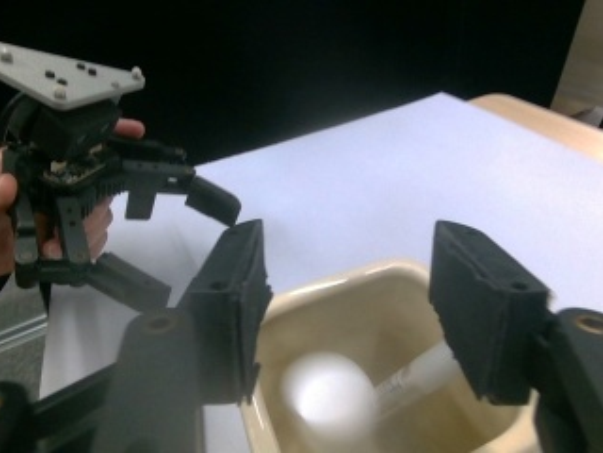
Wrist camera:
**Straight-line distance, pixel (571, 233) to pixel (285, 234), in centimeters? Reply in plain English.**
A string stretched from pixel (571, 233) to pixel (285, 234) would measure 23.0 centimeters.

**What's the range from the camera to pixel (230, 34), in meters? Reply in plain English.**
The estimated depth of pixel (230, 34) from the camera is 0.739 meters.

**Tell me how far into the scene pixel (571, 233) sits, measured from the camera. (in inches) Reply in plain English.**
The range from the camera to pixel (571, 233) is 12.3 inches.

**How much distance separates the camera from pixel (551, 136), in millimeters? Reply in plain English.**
From the viewpoint of this photo, pixel (551, 136) is 473 millimeters away.

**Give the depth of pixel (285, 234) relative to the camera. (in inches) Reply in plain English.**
The distance between the lens and pixel (285, 234) is 14.1 inches.

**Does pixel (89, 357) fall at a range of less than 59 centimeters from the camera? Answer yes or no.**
yes

